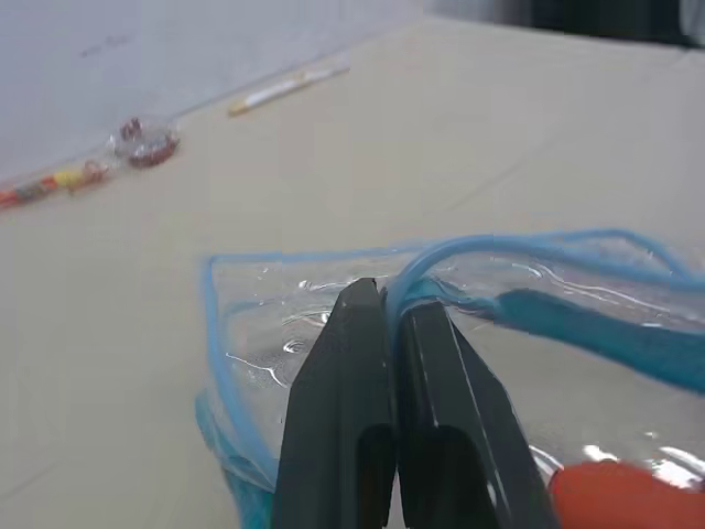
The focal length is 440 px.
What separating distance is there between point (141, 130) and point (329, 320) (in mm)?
543

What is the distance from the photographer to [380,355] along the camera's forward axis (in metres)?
0.067

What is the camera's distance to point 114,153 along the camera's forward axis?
0.517 metres

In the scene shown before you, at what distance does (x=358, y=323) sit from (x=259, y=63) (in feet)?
1.892

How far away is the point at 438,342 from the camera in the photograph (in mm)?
71

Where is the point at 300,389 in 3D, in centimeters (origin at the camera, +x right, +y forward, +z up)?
(-0.8, 6.5, -1.8)

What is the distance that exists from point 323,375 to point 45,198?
0.560 m

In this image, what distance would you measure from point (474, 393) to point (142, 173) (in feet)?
1.724

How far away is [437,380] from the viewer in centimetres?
6.5

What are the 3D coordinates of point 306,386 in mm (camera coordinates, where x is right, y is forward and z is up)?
(-7, 65, -18)

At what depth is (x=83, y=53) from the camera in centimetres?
46.7

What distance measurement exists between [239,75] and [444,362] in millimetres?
578

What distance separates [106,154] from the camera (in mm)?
514

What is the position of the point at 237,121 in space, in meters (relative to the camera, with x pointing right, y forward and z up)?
(-0.153, 0.580, 0.195)

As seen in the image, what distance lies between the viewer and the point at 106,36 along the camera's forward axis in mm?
471

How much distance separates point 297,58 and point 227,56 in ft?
0.318

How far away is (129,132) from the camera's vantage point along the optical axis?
1.700 feet

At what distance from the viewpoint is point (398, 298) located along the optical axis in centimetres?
8.7
